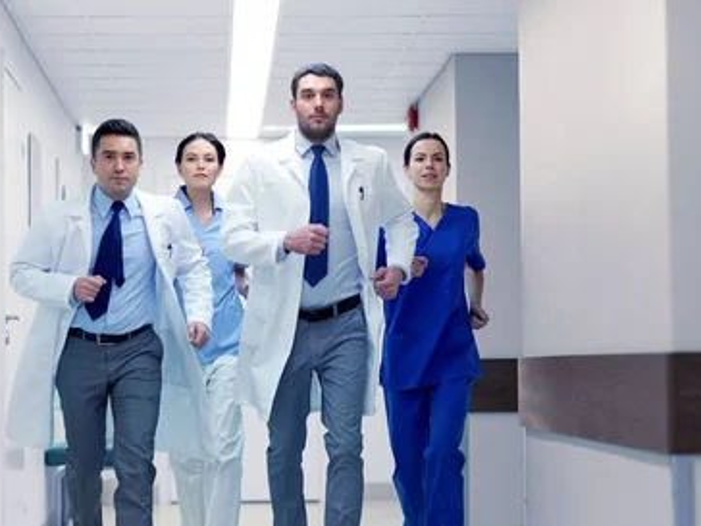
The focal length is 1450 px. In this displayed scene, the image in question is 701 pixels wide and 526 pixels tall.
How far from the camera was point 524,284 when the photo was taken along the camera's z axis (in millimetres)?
5502

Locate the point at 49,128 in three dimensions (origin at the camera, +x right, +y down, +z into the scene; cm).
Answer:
(-190, -85, 907)

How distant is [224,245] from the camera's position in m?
4.55

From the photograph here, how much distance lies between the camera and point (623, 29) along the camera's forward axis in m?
4.19

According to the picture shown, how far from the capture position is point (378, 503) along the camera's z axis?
10.3 meters

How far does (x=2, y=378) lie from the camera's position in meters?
6.74

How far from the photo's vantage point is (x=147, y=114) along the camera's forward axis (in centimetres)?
1027

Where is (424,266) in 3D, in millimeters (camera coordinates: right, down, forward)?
(268, 14, 5242)

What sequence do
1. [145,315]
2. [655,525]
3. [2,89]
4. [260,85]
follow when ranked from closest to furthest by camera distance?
[655,525]
[145,315]
[2,89]
[260,85]

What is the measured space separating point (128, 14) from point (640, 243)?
3.92 metres

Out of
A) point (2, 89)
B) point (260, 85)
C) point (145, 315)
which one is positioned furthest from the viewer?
point (260, 85)

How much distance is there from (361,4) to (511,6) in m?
0.74

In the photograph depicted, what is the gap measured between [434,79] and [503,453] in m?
2.47

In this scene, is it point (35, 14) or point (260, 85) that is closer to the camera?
point (35, 14)

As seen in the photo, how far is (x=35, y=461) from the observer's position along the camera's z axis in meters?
7.83

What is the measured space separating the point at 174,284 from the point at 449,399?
3.62ft

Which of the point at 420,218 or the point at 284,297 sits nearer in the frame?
the point at 284,297

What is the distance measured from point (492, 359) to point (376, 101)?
2576 millimetres

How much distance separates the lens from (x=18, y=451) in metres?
7.09

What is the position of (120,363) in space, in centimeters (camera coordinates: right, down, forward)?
(-78, 34, 488)

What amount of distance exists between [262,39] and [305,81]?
128 inches

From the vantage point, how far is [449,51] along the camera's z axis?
26.8 feet
